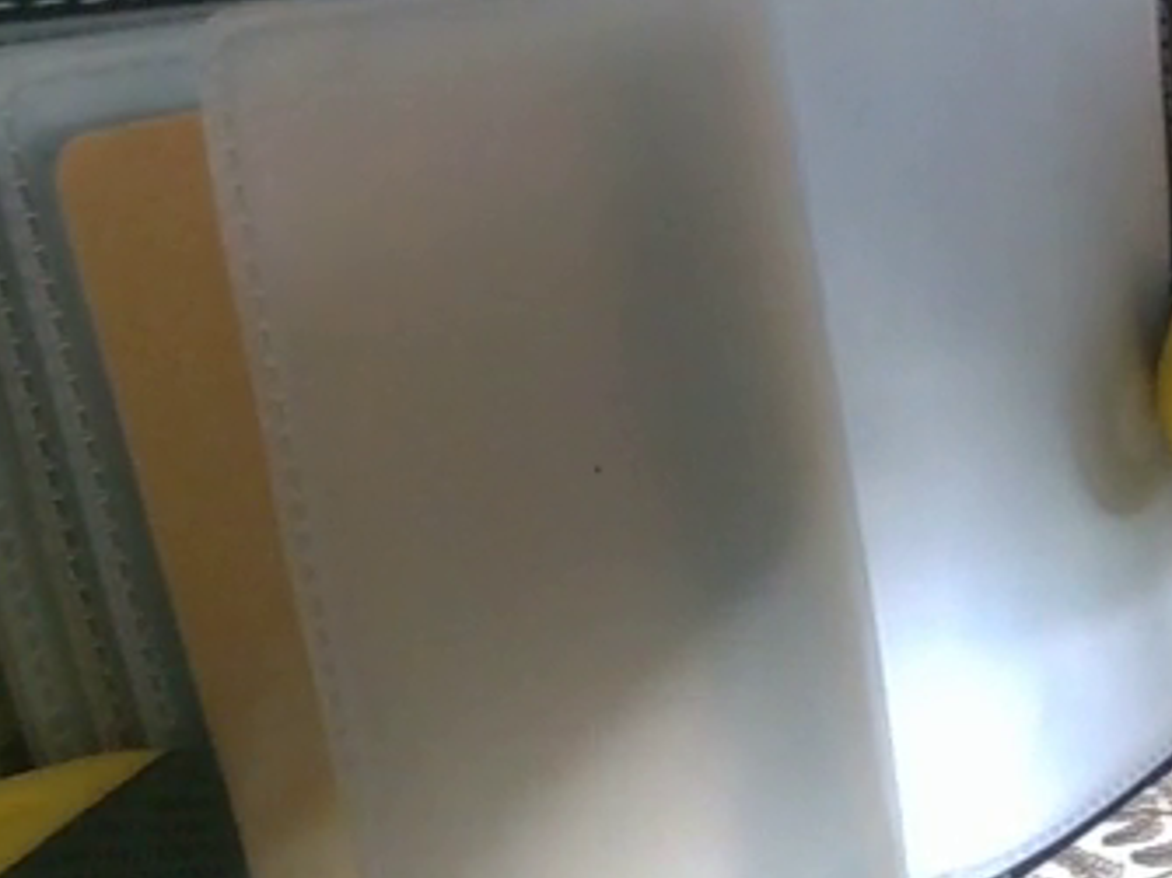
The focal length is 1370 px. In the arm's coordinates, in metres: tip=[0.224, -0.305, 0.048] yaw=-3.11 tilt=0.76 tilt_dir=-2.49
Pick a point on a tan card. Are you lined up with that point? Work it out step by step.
Tan card: at (138, 183)
Spot straight below the gripper: (657, 733)
Offset right in the picture: about -0.037 m
Offset up in the picture: about 0.043 m
Picture right, in the arm's axes = (cos(yaw), sin(yaw)) = (cos(-3.11), sin(-3.11)) = (-1.000, -0.032)
Picture up, in the arm's axes = (-sin(yaw), cos(yaw)) = (0.032, -1.000)
Move = offset right * picture right + offset up * picture up = -0.037 * (-1.000, -0.032) + 0.043 * (0.032, -1.000) = (0.038, -0.042) m
Target = tip + move = (0.224, -0.305) + (0.038, -0.042) = (0.262, -0.347) m
Length of the move = sqrt(0.038^2 + (-0.042)^2) = 0.057 m
Lined up (within 0.02 m)? 0.057 >= 0.02, so no
